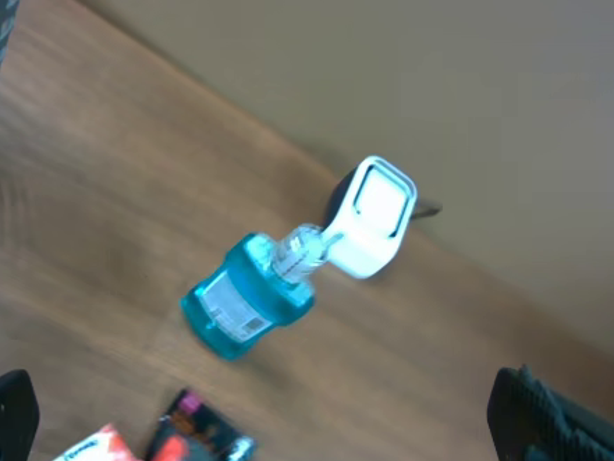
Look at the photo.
| camera-nearest of point x=457, y=39 and point x=48, y=397 | point x=48, y=397 |
| greater camera distance (point x=372, y=243, point x=7, y=311) | point x=372, y=243 |
| point x=336, y=29 z-depth | 53.9 cm |
| point x=411, y=371 range from camera | 56.1 cm |
| range to point x=387, y=194 | 57.8 cm |
